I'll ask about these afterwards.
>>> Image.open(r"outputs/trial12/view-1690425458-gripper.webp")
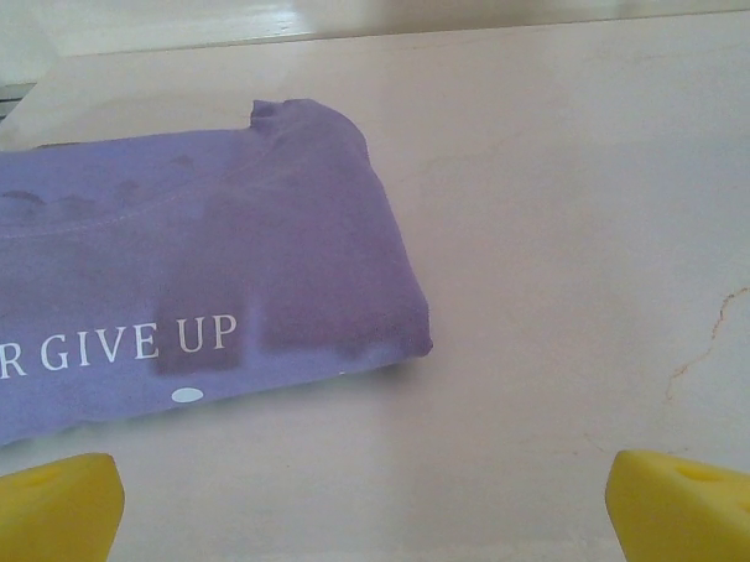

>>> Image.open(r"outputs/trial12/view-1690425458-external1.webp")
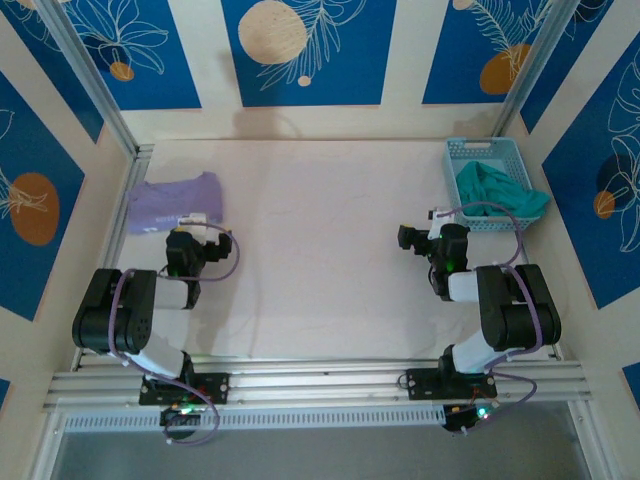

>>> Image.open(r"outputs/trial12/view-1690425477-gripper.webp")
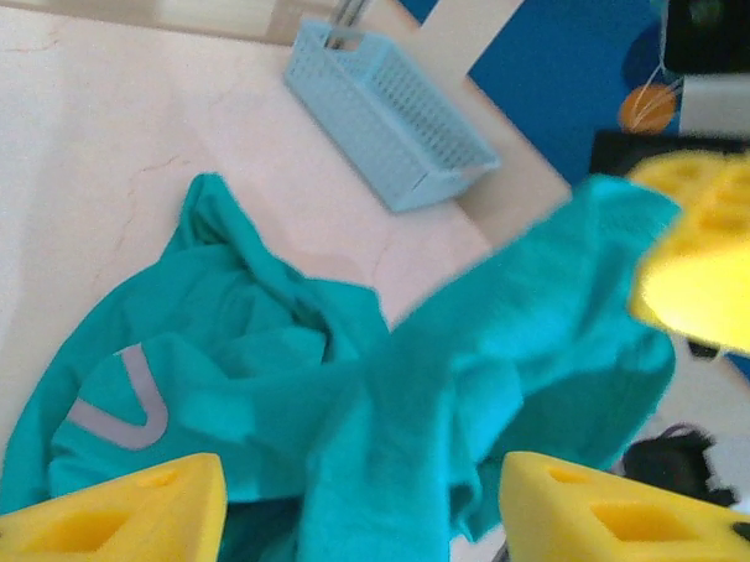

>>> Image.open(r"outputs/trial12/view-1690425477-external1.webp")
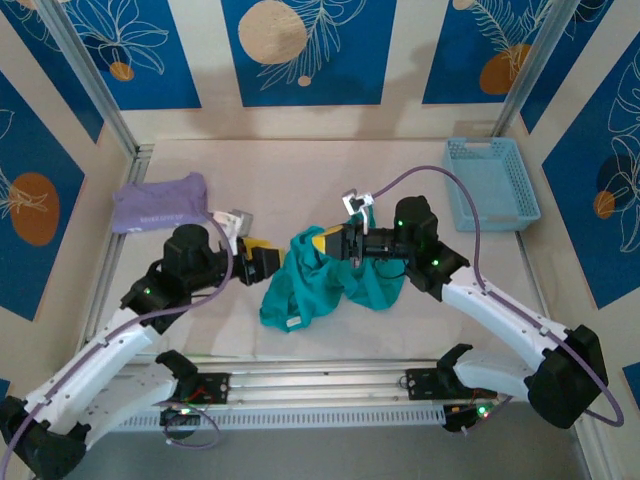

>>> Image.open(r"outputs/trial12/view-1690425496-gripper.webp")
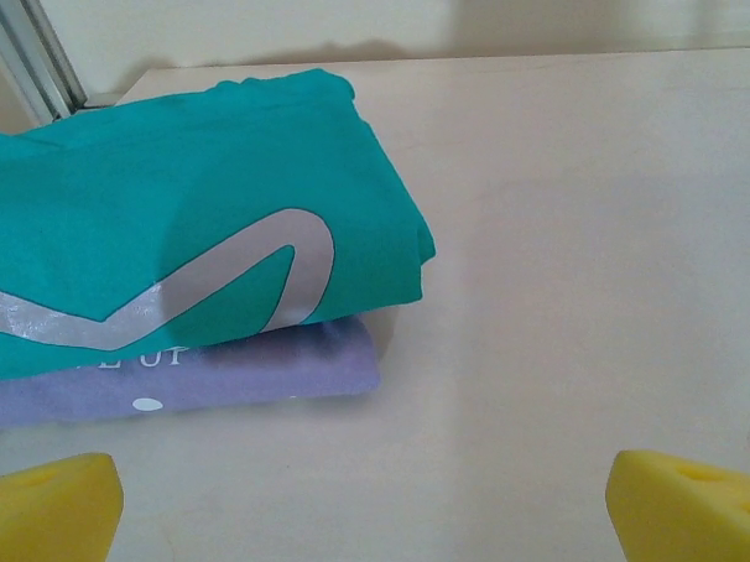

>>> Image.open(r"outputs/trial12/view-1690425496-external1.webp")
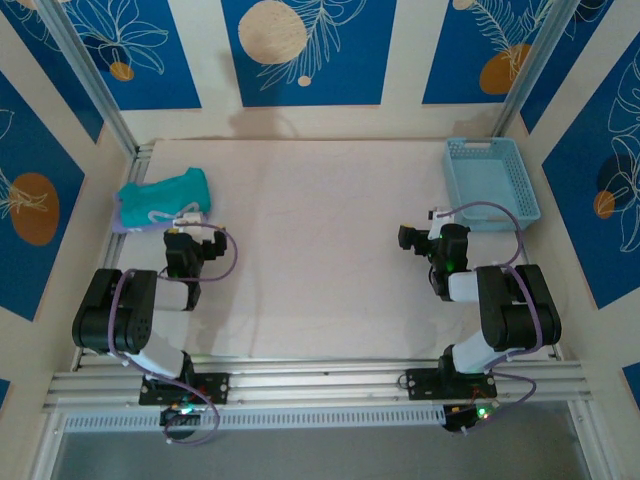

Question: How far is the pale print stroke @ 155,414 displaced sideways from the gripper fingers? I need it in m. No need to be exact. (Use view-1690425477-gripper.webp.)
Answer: 0.11 to the left

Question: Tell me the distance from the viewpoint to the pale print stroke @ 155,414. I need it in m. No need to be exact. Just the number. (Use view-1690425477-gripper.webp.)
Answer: 0.25

